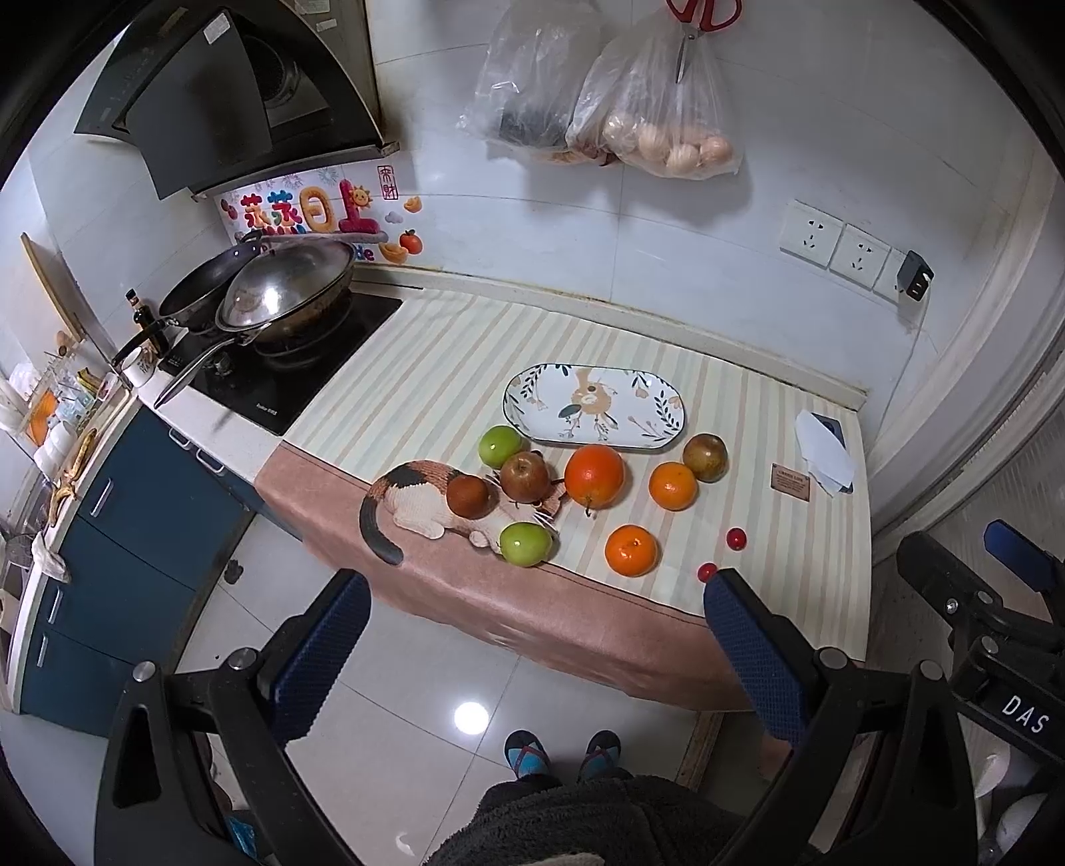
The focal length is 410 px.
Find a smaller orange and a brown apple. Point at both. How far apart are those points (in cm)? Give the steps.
Smaller orange: at (671, 485), depth ~ 50.0 cm
Brown apple: at (523, 476), depth ~ 49.9 cm
Gap in the image plane ~ 18.8 cm
Depth gap = 50.0 - 49.9 = 0.1 cm
Straight-line distance = sqrt(gap in the image plane**2 + depth gap**2) = sqrt(18.8**2 + 0.1**2) = 18.8 cm
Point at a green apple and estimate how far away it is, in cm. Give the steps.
Position in the image: (523, 542)
Opposite edges: (499, 540), (550, 548)
Size in the image = sqrt((550 - 499)**2 + (548 - 540)**2) = 52 px
Actual size ~ 6.1 cm
Distance = focal length * actual size / size in the image = 410 * 6.1 / 52 = 48.1 cm
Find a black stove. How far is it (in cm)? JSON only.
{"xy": [271, 383], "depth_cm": 68.9}
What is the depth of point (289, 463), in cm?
58.3
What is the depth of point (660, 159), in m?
0.404
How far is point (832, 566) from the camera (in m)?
0.462
